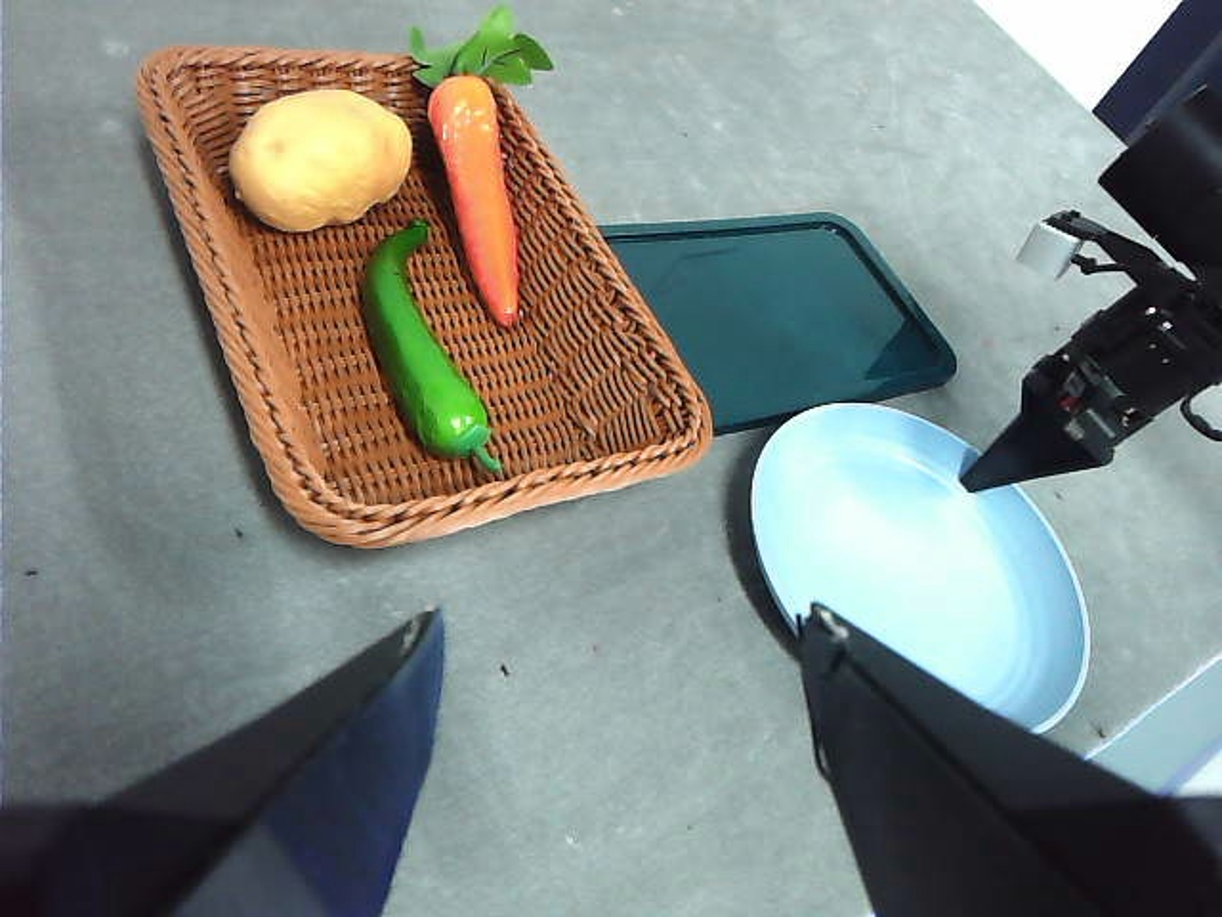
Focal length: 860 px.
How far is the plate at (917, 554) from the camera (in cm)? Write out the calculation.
Physical span ~ 19.1 cm
Opposite edges: (753, 481), (1088, 620)
Span in pixels = sqrt((1088 - 753)**2 + (620 - 481)**2) = 363 px
Distance = focal length * physical span / span in pixels = 860 * 19.1 / 363 = 45.3 cm
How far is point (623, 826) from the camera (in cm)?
34.0
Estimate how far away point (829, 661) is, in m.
0.12
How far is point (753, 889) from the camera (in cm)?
34.4
